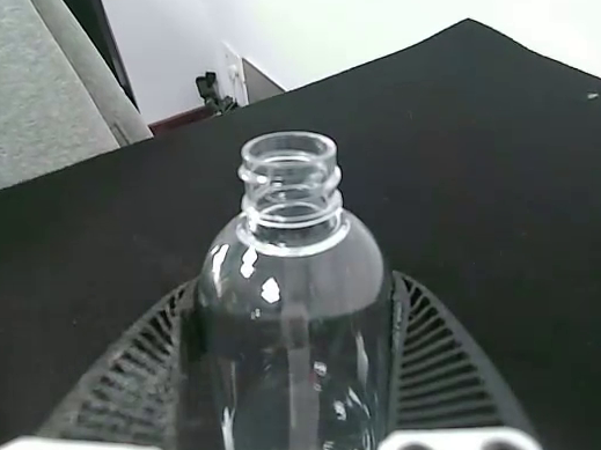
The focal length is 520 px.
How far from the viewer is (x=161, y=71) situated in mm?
1414

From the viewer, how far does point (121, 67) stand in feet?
4.504

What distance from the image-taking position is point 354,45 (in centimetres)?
73.8

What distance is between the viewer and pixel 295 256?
0.108 m

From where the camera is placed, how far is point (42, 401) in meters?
0.285

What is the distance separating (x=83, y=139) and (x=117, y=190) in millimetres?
93

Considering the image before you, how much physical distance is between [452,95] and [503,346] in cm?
23.5

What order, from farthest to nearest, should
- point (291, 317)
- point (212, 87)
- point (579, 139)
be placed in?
point (212, 87), point (579, 139), point (291, 317)

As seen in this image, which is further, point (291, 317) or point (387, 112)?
point (387, 112)

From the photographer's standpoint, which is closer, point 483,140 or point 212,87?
point 483,140

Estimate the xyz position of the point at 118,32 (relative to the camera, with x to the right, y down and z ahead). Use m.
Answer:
(-0.466, -0.493, 1.332)

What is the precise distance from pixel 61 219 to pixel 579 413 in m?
0.354

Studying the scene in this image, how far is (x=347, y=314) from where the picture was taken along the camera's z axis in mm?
109

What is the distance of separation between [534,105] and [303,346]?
1.179 ft

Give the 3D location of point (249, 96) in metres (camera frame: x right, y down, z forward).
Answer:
(-0.119, -0.301, 1.218)

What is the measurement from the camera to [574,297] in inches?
10.83

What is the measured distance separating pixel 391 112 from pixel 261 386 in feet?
1.131

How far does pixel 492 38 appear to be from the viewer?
1.587 feet

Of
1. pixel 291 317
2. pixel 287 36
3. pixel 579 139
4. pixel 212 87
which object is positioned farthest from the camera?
pixel 212 87

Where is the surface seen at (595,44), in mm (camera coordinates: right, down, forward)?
(239, -147, 421)

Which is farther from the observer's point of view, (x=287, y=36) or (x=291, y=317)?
(x=287, y=36)

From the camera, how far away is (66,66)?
0.446 meters

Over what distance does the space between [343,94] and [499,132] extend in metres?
0.140
